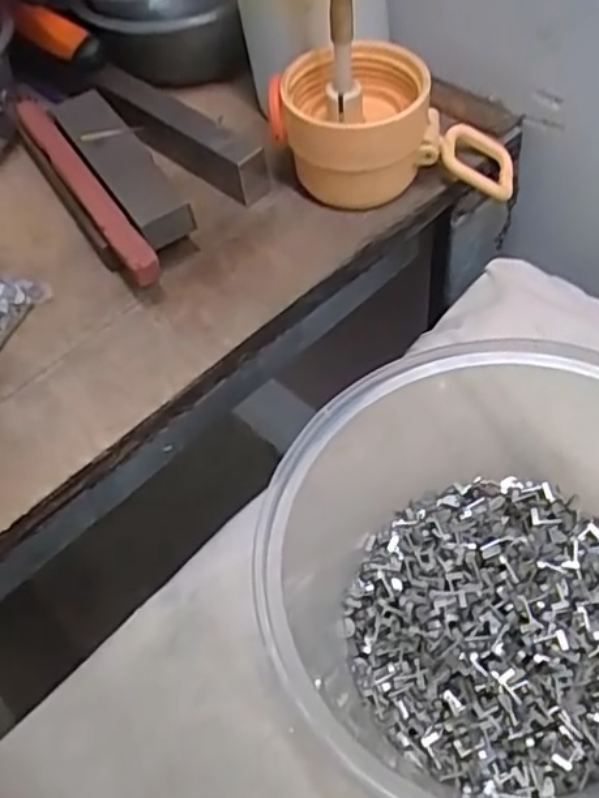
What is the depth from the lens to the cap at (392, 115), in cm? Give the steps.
Opposite edges: (288, 145), (503, 145)
Actual span across the line of sight ≈ 9.7 cm
Span in the image = 503 - 288 = 215 px
Focal length ≈ 750 px
Distance from the camera = focal length * actual span / span in the image = 750 * 9.7 / 215 = 33.8 cm
